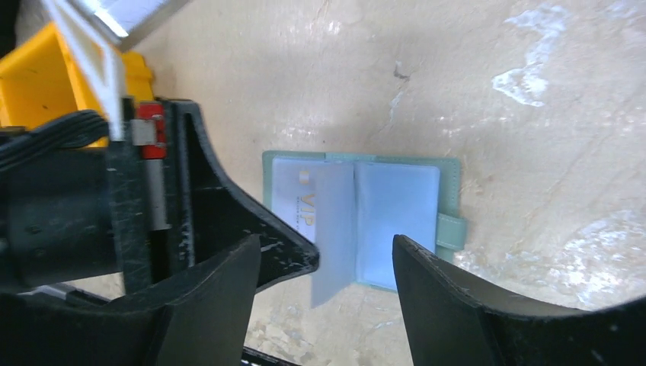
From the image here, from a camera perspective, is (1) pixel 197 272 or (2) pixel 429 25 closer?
(1) pixel 197 272

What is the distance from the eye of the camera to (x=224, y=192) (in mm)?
152

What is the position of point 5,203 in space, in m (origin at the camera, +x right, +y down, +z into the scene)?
(-0.110, 0.005, 0.111)

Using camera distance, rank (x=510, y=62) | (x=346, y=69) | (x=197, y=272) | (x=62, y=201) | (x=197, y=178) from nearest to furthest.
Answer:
(x=197, y=272) < (x=62, y=201) < (x=197, y=178) < (x=510, y=62) < (x=346, y=69)

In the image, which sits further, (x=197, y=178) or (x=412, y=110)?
(x=412, y=110)

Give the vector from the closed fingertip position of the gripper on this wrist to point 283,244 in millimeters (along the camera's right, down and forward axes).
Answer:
(-24, 5, 35)

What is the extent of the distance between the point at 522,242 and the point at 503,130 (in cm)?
7.6

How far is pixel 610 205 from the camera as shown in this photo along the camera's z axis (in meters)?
0.196

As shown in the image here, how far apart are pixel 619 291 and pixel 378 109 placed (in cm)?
19.1

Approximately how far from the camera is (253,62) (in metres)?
0.285

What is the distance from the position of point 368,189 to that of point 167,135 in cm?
15.5

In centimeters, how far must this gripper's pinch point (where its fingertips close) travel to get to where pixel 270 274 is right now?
5.4

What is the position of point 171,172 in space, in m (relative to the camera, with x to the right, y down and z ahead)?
(-0.060, -0.006, 0.126)

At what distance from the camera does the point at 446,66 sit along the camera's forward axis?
0.223 metres

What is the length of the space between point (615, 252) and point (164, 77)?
1.289 ft

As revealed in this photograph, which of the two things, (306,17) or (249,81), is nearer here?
(306,17)

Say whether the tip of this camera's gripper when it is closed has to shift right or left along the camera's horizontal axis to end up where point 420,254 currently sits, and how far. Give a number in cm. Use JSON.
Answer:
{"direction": "right", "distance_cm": 3.3}

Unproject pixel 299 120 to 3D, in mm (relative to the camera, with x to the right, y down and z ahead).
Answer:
(-25, -56, 273)

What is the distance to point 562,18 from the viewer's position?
0.194m

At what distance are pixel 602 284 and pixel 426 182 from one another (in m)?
0.123

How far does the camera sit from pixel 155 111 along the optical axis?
4.65 inches

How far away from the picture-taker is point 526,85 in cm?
20.6

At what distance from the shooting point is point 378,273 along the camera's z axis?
251mm

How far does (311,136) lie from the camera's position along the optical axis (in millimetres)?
270

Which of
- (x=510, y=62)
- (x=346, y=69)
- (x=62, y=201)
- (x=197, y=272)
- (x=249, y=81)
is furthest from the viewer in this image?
(x=249, y=81)

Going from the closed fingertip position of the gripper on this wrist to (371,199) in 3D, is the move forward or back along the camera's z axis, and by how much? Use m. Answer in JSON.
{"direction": "forward", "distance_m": 0.098}
